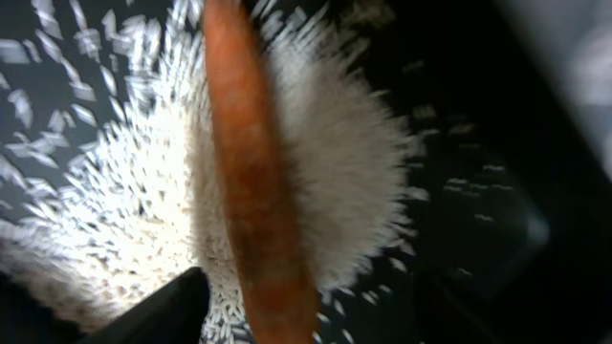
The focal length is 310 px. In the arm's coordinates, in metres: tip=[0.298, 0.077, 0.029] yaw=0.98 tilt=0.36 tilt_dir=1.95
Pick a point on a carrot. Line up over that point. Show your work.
Carrot: at (274, 276)
Going straight down, the gripper lands at: (300, 271)
Offset right in the picture ≈ -0.009 m
Offset up in the picture ≈ -0.001 m
Picture right, in the arm's axes = (cos(yaw), sin(yaw)) = (cos(0.98), sin(0.98)) = (0.557, 0.830)
Picture up, in the arm's axes = (-sin(yaw), cos(yaw)) = (-0.830, 0.557)
Move = offset right × picture right + offset up × picture up = -0.009 × (0.557, 0.830) + (-0.001) × (-0.830, 0.557) = (-0.004, -0.008) m
New position = tip + move = (0.298, 0.077) + (-0.004, -0.008) = (0.294, 0.069) m
Distance to move = √((-0.004)² + (-0.008)²) = 0.009 m
Lined up already (within 0.02 m)? 0.009 < 0.02, so yes
